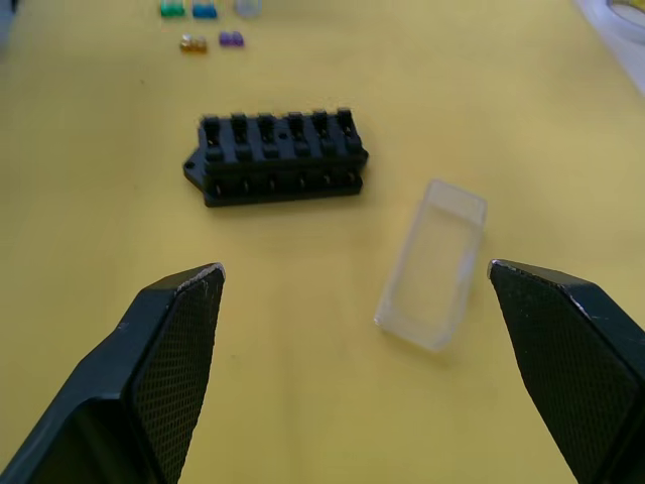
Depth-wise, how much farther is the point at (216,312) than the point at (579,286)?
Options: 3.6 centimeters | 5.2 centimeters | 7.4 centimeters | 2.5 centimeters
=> 2.5 centimeters
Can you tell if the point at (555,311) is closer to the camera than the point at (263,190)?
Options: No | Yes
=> Yes
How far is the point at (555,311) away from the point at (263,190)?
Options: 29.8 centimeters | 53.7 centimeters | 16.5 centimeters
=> 16.5 centimeters
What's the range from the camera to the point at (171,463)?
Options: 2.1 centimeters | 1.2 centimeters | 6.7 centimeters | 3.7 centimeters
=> 6.7 centimeters
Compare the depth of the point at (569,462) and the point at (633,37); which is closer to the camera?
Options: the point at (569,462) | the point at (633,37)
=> the point at (569,462)
